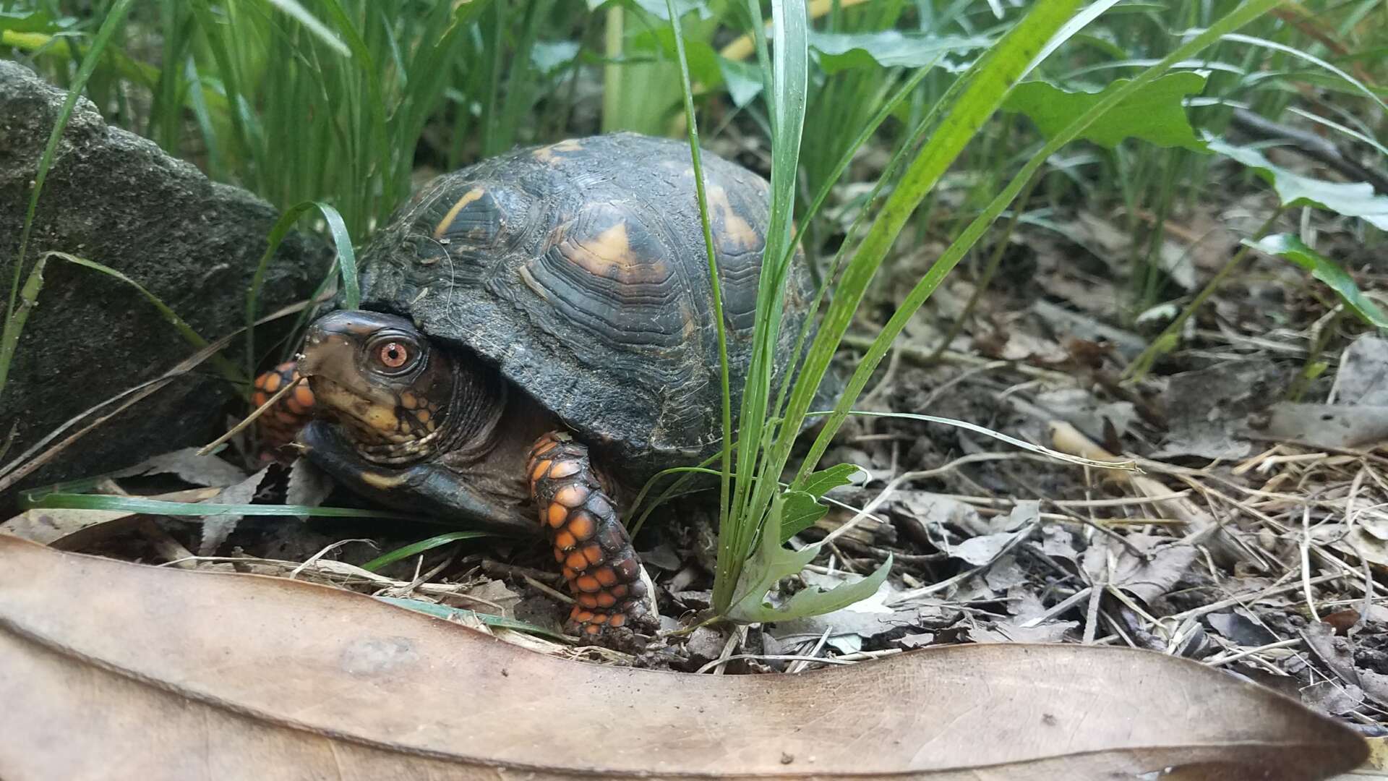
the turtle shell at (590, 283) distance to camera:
12 inches.
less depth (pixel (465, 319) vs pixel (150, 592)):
Pixel (150, 592).
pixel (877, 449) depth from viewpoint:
15 inches.
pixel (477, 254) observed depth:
12 inches.
